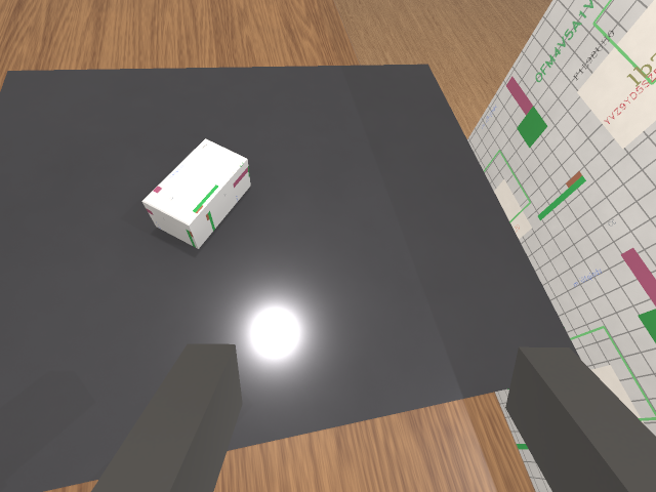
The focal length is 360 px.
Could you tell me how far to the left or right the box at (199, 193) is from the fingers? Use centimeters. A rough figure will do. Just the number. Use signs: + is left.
10
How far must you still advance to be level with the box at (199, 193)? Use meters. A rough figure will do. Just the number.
0.14
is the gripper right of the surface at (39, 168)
yes
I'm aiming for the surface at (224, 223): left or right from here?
left
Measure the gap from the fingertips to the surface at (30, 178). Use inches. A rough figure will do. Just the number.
12
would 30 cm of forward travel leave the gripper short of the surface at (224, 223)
no
